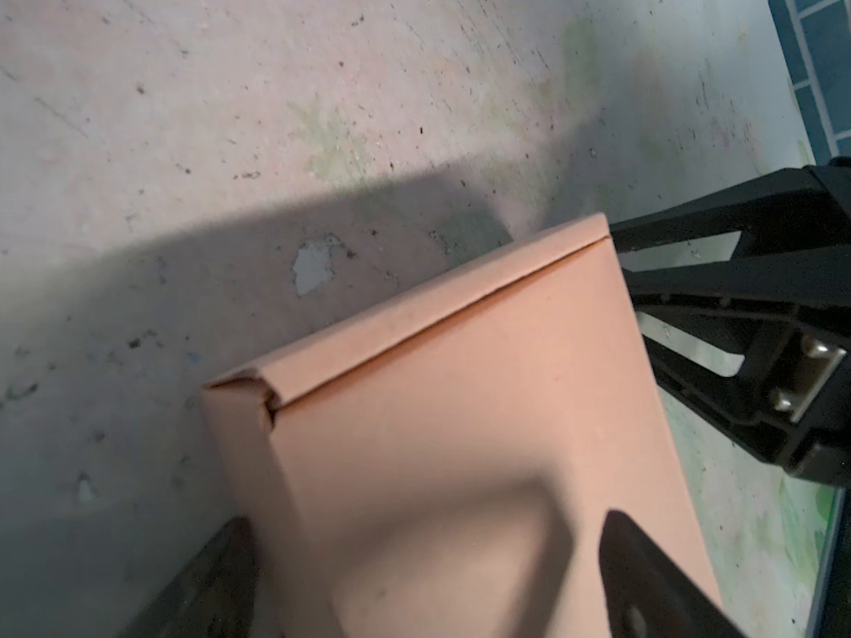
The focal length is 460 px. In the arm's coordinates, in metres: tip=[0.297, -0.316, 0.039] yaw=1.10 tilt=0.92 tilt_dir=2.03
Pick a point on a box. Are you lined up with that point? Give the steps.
Box: pixel (435, 444)
Where the gripper would land if lowered straight down: (420, 535)
Error right in the image ≈ -0.008 m (as if seen from straight overhead; perspective puts the point's pixel right of the landing spot)
Error up in the image ≈ 0.018 m
Image right, in the arm's axes = (cos(yaw), sin(yaw)) = (cos(1.10), sin(1.10)) = (0.454, 0.891)
Image up, in the arm's axes = (-sin(yaw), cos(yaw)) = (-0.891, 0.454)
Move = error right × image right + error up × image up = -0.008 × (0.454, 0.891) + 0.018 × (-0.891, 0.454) = (-0.020, 0.001) m
New position = tip + move = (0.297, -0.316) + (-0.020, 0.001) = (0.277, -0.315) m
Length of the move = √((-0.020)² + 0.001²) = 0.02002 m
Lined up (within 0.02 m)? 0.02002 ≥ 0.02, so no
